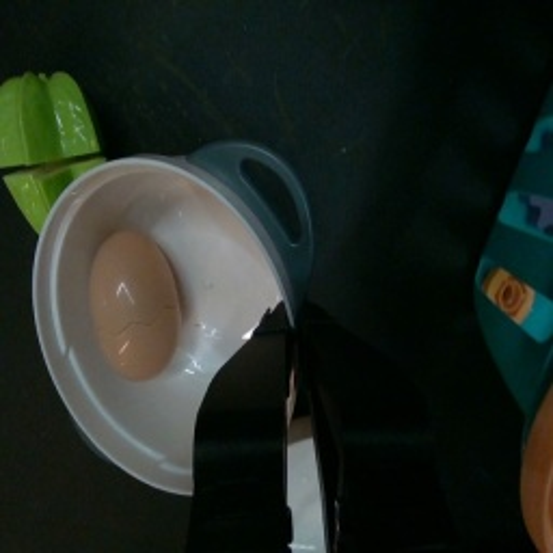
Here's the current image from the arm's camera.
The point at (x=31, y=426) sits 23.1 cm from the camera.
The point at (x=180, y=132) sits 19.1 cm from the camera.
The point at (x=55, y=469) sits 23.9 cm from the camera.
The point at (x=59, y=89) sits 15.9 cm from the camera.
